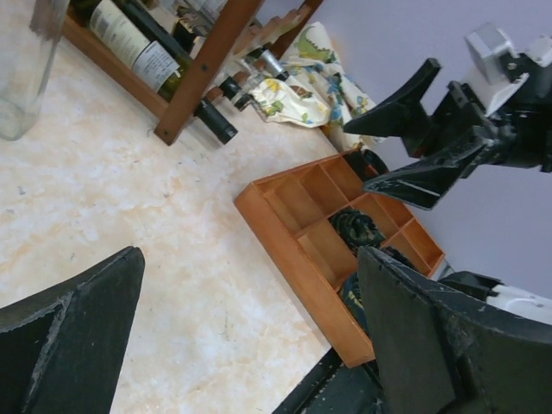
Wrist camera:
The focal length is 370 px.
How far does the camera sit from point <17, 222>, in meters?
The depth is 0.319 meters.

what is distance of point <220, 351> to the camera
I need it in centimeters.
Close to 37.7 centimeters.

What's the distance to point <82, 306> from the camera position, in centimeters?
I'd estimate 9.2 centimeters.

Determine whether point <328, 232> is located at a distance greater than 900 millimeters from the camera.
no

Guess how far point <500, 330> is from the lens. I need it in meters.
I'd say 0.069 meters.

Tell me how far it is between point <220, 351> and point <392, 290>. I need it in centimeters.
Best guess: 30.5 centimeters.

